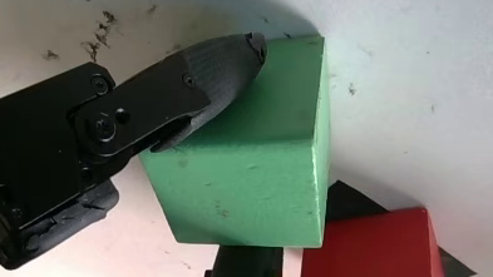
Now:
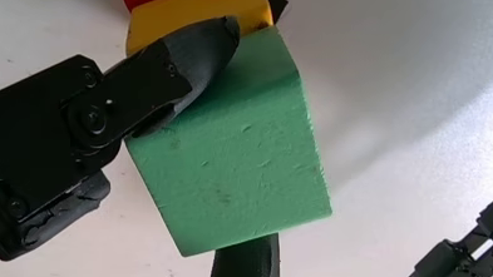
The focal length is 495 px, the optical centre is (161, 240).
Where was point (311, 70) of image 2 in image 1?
out of view
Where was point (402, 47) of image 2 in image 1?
out of view
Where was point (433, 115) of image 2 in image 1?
out of view
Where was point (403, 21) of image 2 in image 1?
out of view
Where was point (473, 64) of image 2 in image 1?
out of view
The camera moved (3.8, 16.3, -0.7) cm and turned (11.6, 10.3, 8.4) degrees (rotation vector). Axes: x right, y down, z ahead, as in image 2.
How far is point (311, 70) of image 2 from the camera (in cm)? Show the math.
Same point in image 1: out of view, so can't triangulate
Depth ~ 26.7 cm
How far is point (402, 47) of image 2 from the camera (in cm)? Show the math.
Same point in image 1: out of view, so can't triangulate
Depth ~ 25.7 cm
